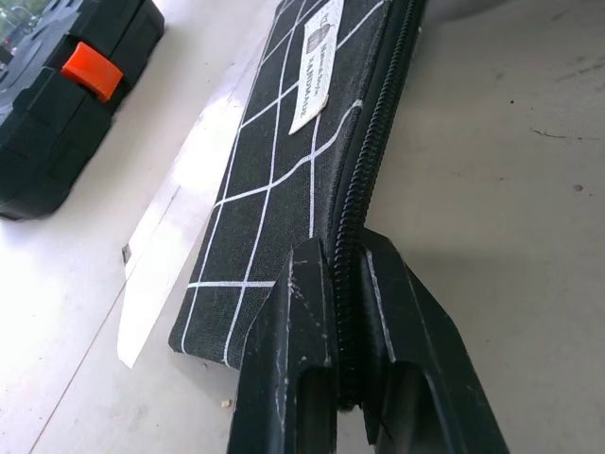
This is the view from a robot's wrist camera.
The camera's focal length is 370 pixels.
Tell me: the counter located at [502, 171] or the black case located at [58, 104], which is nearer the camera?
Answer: The counter
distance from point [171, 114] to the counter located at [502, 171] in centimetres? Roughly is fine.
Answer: 23cm
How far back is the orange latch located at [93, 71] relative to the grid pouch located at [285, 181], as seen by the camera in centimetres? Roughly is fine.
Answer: 14cm
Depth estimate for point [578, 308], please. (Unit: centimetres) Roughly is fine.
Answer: 9cm
